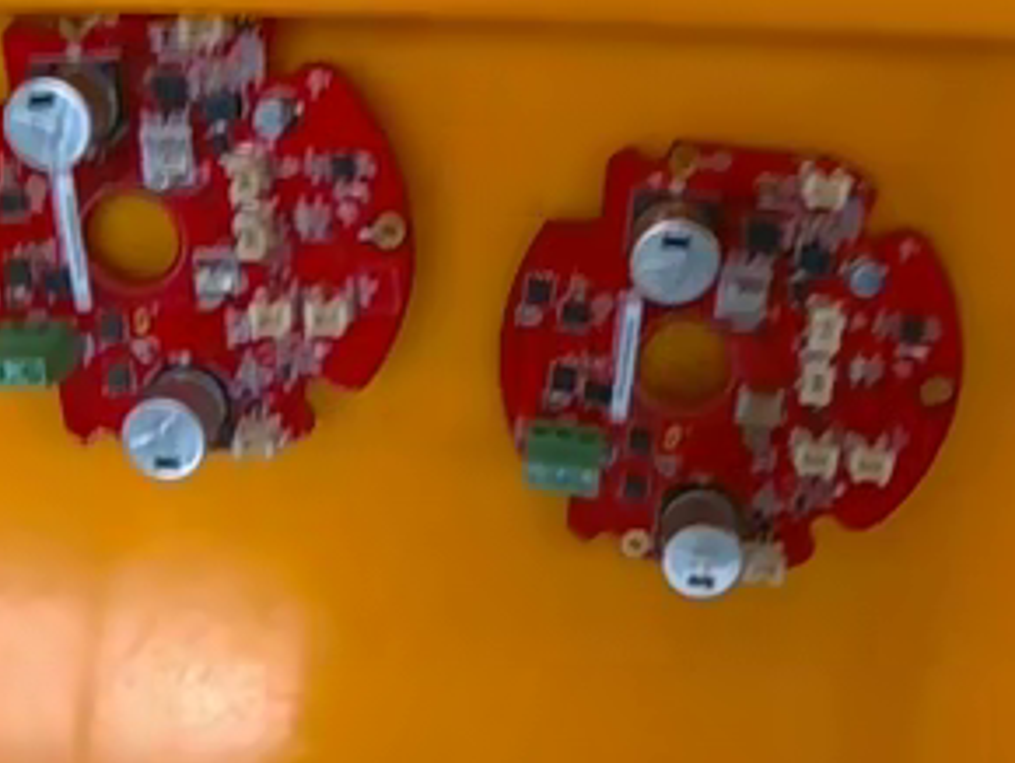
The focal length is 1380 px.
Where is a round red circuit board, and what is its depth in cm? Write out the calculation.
Position in the image: (827, 362)
Edges: (507, 305), (954, 406)
Apparent size = sqrt((954 - 507)^2 + (406 - 305)^2) = 458 px
True size ≈ 9.1 cm
Depth = focal length * true size / apparent size = 1380 * 9.1 / 458 = 27.4 cm
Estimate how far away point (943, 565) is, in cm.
30.3
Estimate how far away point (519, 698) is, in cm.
30.8
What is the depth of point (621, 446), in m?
0.283
